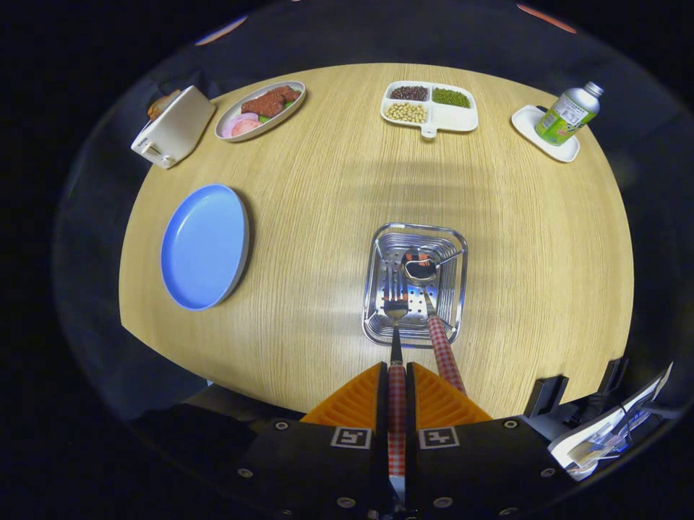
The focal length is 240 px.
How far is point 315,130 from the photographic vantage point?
1.105 feet

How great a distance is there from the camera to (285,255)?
0.305 metres

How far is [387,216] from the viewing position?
0.282 m

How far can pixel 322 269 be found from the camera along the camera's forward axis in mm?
290

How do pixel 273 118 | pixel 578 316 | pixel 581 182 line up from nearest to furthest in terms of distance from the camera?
pixel 578 316 < pixel 581 182 < pixel 273 118

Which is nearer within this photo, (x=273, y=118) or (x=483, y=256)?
(x=483, y=256)

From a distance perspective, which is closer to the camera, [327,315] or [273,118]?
[327,315]

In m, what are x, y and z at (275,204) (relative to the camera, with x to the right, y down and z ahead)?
(-0.106, -0.090, 0.322)

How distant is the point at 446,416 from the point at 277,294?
0.862ft

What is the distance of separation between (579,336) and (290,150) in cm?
54.4

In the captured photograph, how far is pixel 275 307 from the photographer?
0.296 m

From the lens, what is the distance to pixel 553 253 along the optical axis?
222 millimetres

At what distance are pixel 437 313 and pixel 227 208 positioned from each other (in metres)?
0.340

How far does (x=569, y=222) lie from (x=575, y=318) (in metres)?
0.160

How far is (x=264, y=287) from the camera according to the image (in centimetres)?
30.4

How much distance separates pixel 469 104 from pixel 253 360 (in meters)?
0.570

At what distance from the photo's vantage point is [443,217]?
0.265 m

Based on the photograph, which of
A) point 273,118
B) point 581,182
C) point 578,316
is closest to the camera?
point 578,316

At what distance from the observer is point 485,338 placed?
230 millimetres

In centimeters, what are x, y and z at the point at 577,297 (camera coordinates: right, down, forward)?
(30.5, 5.7, 20.1)

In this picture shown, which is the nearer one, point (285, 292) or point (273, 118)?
point (285, 292)

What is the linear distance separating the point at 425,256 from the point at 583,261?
0.789 ft

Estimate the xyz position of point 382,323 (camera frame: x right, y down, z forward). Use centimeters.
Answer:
(3.8, 8.3, 25.8)
